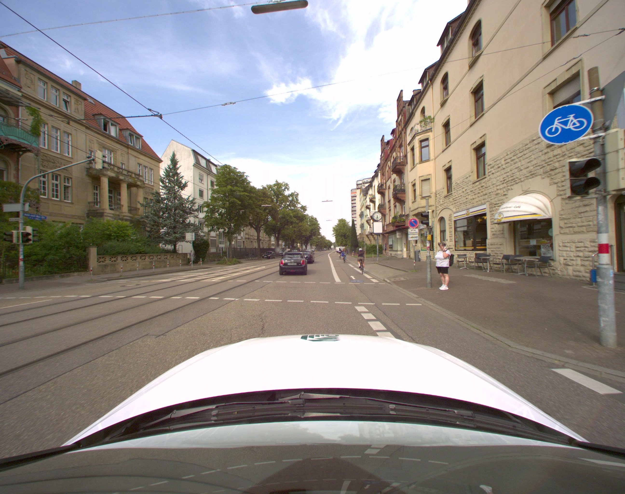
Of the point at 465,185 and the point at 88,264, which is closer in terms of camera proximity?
the point at 465,185

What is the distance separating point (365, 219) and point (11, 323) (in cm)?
6663

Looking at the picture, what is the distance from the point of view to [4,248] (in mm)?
15088

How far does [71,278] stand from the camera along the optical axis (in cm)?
1521

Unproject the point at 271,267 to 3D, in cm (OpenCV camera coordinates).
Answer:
(-400, 189, 2047)

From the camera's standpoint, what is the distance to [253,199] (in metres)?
33.0

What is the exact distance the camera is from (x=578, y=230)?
316 inches

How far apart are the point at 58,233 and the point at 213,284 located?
14.2m

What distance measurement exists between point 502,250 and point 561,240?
311 cm

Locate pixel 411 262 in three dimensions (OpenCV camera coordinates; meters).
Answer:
(7.89, 1.41, 19.51)

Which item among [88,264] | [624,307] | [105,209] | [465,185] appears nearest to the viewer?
[624,307]

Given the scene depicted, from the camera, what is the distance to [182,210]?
2598 centimetres

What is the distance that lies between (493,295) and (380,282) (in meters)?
4.60

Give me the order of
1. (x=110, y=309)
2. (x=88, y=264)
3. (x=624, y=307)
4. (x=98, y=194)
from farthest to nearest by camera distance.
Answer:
1. (x=98, y=194)
2. (x=88, y=264)
3. (x=110, y=309)
4. (x=624, y=307)

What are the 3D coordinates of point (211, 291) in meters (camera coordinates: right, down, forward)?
(-3.87, 1.68, 8.61)

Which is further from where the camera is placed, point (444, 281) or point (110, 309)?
point (444, 281)

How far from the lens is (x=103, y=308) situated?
6529 millimetres

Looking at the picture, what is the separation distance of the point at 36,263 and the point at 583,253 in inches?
1106

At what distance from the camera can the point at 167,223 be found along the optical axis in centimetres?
2412

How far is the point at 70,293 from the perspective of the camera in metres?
9.40

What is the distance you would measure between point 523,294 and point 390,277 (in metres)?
5.85

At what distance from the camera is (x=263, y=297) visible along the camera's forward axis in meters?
7.62

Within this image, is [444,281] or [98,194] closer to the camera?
[444,281]
